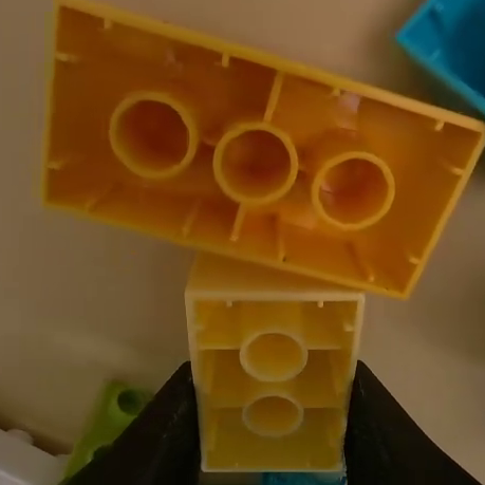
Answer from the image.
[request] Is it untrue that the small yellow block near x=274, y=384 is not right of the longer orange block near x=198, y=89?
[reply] yes
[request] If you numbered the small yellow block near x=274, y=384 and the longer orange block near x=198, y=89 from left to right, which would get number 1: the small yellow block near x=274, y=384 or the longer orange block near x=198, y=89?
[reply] the longer orange block
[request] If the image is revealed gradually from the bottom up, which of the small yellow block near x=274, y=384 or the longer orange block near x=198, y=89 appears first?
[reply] the small yellow block
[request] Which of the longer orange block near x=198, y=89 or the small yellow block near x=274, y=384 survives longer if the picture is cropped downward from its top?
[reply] the small yellow block
